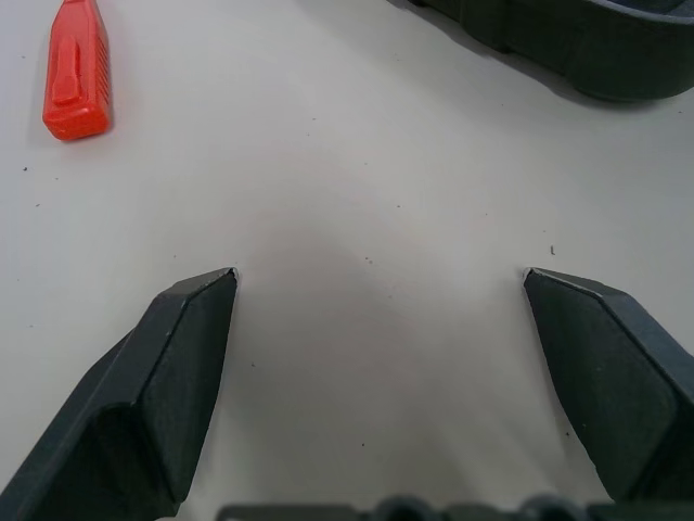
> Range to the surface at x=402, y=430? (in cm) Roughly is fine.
9 centimeters.
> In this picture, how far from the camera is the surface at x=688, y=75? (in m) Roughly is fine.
0.12 meters.
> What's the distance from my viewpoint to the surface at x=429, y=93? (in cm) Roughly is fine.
14 centimeters.
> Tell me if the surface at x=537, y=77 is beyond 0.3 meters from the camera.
No.
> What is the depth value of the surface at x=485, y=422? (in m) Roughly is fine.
0.09 meters.
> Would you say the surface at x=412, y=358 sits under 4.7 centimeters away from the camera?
No.
